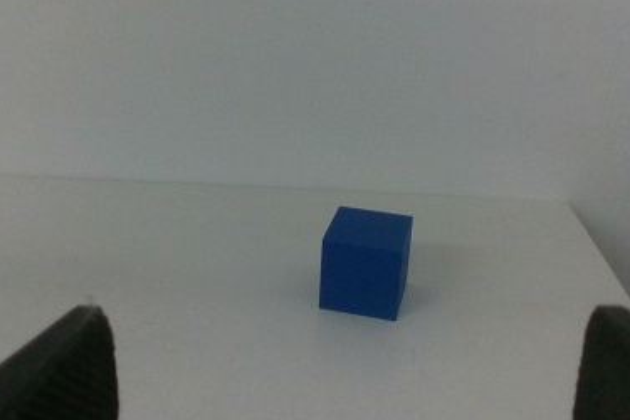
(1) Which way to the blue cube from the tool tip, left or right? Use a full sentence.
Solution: Relative to the gripper, the blue cube is on the right.
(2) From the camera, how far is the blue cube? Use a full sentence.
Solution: The blue cube appears at a camera distance of 47 cm.
